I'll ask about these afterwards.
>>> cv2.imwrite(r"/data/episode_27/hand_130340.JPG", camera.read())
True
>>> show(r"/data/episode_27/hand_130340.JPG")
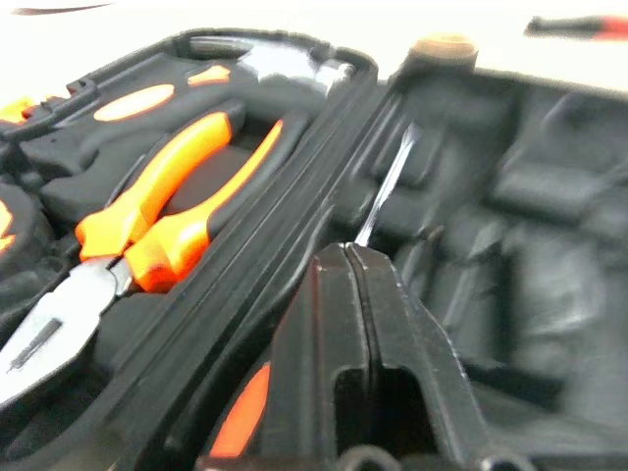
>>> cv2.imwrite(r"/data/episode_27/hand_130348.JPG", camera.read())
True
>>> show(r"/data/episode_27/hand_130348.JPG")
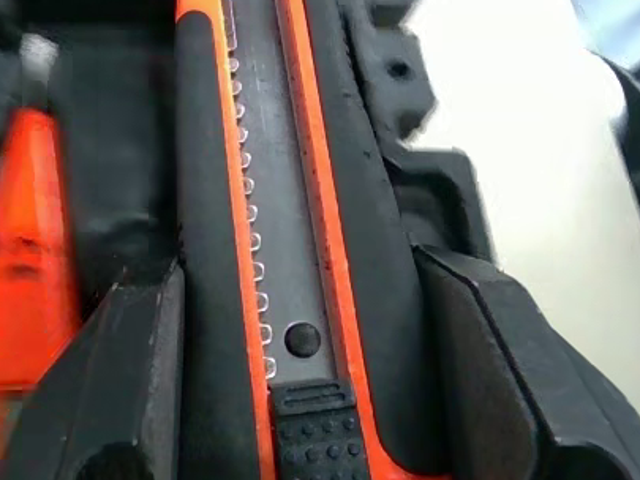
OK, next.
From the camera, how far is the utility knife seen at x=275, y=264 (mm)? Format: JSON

{"result_mm": 90}

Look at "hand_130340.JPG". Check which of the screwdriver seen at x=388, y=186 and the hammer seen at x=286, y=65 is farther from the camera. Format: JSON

{"result": "hammer"}

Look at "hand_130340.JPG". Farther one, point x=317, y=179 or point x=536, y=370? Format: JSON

{"result": "point x=317, y=179"}

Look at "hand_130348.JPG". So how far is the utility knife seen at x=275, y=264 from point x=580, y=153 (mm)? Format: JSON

{"result_mm": 89}

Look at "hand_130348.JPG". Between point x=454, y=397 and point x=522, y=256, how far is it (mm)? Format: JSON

{"result_mm": 59}

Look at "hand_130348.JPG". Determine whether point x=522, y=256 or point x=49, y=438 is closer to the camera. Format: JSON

{"result": "point x=49, y=438"}

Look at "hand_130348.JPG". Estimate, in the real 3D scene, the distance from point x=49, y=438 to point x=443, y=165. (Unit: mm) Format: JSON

{"result_mm": 84}

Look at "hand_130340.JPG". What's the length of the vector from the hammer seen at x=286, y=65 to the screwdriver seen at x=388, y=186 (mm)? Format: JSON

{"result_mm": 117}

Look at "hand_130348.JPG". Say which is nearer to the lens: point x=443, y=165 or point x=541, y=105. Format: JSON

{"result": "point x=443, y=165"}

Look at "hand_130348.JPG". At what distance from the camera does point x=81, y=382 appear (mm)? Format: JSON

{"result_mm": 62}

